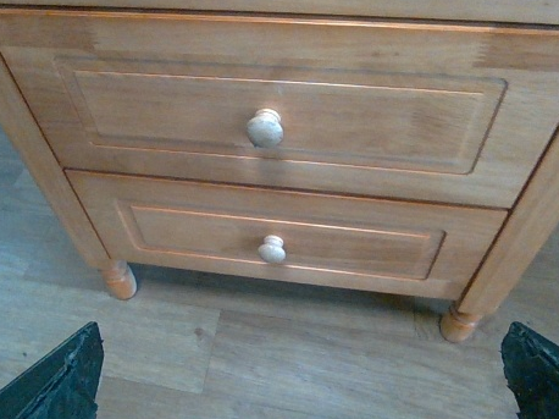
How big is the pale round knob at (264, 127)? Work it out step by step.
Real size ~ 2.5 cm
Edges: (264, 109), (264, 147)
Size in the image = 147 - 109 = 38 px
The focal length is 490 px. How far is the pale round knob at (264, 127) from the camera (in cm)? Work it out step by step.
Depth = focal length * real size / size in the image = 490 * 2.5 / 38 = 32.2 cm
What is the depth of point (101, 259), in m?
0.535
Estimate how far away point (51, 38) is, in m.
0.312
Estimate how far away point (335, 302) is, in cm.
59.7
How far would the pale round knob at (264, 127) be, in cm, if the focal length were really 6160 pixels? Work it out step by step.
Depth = focal length * real size / size in the image = 6160 * 2.5 / 38 = 405.3 cm
